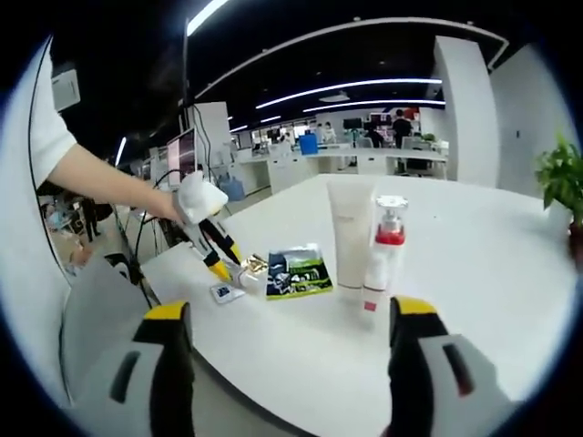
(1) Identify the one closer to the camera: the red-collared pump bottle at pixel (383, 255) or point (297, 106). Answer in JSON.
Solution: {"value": "red-collared pump bottle at pixel (383, 255)"}
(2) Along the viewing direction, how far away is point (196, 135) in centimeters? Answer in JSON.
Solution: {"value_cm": 58.8}
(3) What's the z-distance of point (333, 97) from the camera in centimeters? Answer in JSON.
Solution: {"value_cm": 456.1}
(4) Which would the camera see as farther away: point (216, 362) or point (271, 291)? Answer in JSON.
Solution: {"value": "point (271, 291)"}
